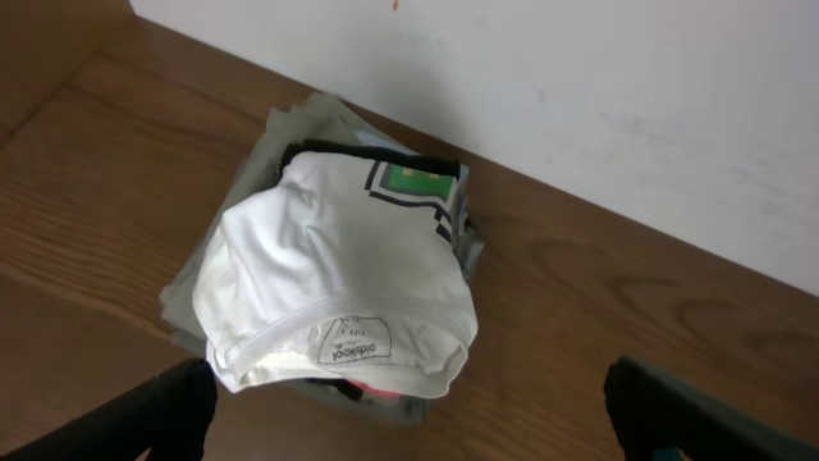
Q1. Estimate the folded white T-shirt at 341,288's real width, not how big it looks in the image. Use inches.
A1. 8.7 inches

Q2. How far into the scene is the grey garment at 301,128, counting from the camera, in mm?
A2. 459 millimetres

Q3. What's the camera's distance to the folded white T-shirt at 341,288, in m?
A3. 0.335 metres

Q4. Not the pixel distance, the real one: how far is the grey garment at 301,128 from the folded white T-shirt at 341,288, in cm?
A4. 21.2 centimetres

